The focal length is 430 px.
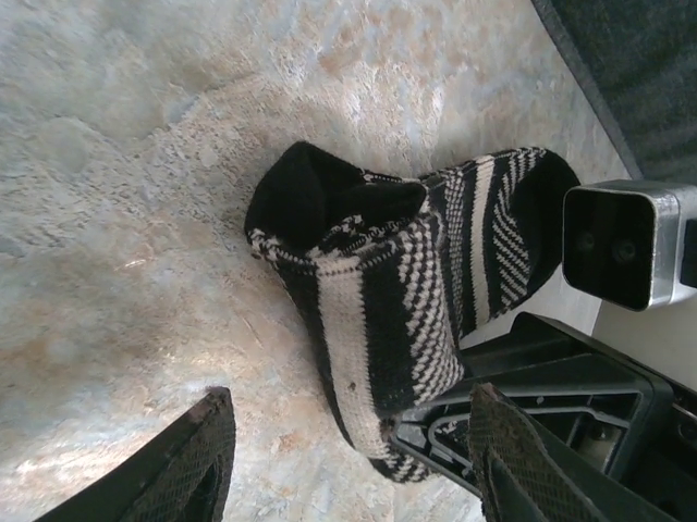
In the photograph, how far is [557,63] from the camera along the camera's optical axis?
223mm

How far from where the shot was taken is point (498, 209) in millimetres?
168

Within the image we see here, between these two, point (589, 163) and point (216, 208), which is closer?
point (216, 208)

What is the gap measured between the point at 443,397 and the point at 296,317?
52 mm

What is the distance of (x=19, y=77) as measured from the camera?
3.12 inches

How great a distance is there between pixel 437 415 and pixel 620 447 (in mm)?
58

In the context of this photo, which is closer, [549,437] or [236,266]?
[549,437]

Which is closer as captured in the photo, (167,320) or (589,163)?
(167,320)

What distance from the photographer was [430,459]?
13.5cm

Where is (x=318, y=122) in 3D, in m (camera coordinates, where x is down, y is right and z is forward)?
(-0.042, -0.009, 0.127)

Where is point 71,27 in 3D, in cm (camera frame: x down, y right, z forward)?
(-4.6, -5.4, 8.3)

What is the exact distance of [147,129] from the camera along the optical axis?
96mm

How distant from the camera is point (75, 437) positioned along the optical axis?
0.097m

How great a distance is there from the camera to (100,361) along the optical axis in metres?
0.098

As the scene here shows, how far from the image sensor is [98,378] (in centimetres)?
9.8

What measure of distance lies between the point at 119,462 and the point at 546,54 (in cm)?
24.7

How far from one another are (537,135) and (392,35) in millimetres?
118

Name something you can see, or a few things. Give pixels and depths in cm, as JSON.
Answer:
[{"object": "black sock", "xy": [383, 285], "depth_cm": 9.6}]
